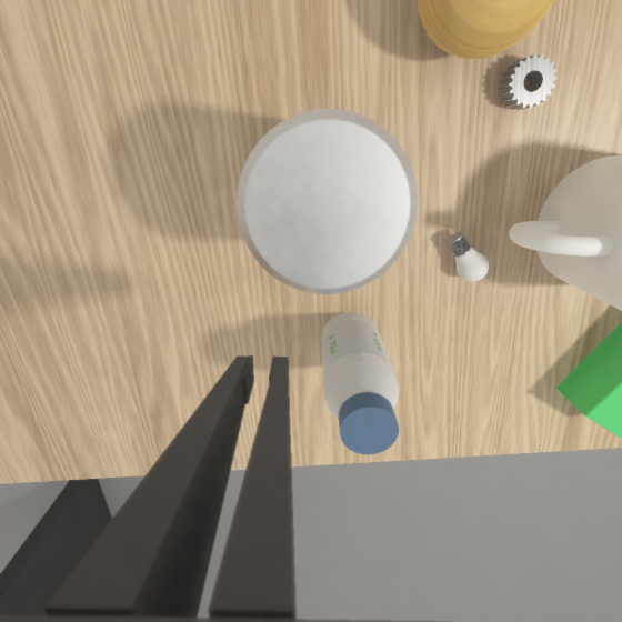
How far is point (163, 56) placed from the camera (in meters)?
0.233

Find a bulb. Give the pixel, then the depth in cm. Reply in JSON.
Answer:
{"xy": [468, 259], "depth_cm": 26.0}

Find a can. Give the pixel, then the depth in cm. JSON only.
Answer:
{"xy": [327, 201], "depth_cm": 15.7}

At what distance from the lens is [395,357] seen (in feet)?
1.007

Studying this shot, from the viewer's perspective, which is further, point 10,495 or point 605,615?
point 605,615

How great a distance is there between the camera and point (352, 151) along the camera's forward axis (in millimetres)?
150

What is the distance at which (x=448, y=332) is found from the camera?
0.299 metres

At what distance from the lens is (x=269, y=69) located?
9.25 inches

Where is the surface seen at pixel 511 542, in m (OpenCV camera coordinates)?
(0.630, 0.727, 1.239)

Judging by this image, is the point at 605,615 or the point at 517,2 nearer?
the point at 517,2

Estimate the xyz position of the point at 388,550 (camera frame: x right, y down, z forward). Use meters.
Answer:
(0.245, 0.761, 1.254)

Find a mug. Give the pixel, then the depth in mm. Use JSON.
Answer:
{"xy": [582, 214], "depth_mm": 226}

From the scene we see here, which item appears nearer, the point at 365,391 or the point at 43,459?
the point at 365,391

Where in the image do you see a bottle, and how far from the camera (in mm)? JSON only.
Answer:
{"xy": [359, 383], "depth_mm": 213}

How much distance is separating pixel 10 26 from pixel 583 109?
1.126 feet

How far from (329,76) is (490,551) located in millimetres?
1473

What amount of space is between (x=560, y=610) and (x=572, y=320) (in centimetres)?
162.2

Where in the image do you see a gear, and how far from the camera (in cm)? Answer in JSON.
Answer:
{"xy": [535, 78], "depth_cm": 22.9}

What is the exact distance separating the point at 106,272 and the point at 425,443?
0.288 meters

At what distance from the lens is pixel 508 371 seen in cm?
31.1

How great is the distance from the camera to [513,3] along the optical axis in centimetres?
17.3

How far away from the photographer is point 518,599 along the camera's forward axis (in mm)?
1340
